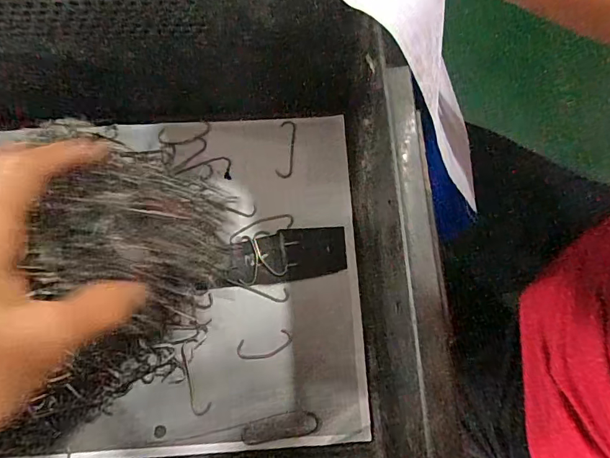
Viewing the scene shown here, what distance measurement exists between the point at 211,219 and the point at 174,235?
2.6 cm

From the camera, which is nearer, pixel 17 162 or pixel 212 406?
pixel 17 162

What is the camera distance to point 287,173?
0.978 ft

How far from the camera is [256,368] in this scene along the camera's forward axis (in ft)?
0.880

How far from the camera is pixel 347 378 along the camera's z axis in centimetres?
26.3

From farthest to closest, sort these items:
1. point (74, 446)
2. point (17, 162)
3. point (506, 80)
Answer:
point (506, 80)
point (74, 446)
point (17, 162)

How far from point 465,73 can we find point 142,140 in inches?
9.96

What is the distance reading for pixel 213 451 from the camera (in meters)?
0.255

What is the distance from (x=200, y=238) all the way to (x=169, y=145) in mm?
69

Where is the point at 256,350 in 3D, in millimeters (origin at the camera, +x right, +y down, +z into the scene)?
(-29, 73, 271)

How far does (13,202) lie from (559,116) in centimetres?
38.0

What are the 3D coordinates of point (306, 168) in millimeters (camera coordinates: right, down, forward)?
(1, -41, 296)

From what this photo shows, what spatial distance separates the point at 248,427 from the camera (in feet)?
0.848

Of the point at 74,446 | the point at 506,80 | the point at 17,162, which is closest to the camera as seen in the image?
the point at 17,162

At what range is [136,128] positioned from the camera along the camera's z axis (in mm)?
304

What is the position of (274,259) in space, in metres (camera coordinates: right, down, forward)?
(-0.020, 0.019, 0.287)

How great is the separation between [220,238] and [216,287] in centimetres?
3.2

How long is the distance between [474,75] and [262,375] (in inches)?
10.85

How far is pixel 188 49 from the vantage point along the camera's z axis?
245 millimetres

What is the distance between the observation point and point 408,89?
18.9 centimetres

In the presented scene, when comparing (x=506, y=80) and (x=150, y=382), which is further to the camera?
(x=506, y=80)

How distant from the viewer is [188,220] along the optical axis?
0.295 metres

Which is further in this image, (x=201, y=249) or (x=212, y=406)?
(x=201, y=249)
